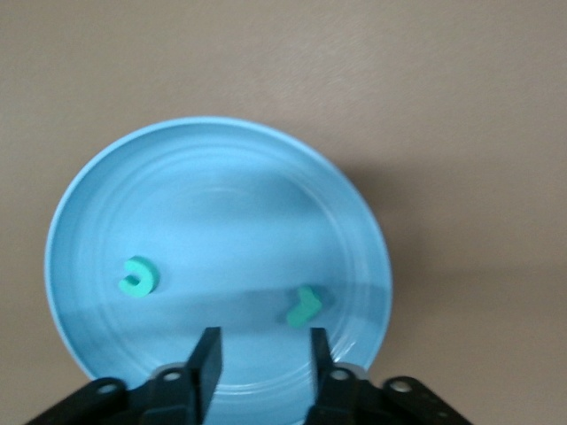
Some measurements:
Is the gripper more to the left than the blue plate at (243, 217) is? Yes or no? No.
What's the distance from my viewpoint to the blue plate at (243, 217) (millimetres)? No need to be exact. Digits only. 203
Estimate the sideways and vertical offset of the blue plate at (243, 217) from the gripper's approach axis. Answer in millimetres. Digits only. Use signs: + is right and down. (-15, -58)
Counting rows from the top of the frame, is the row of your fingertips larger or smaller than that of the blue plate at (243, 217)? Larger.
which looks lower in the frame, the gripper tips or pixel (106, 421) Pixel (106, 421).
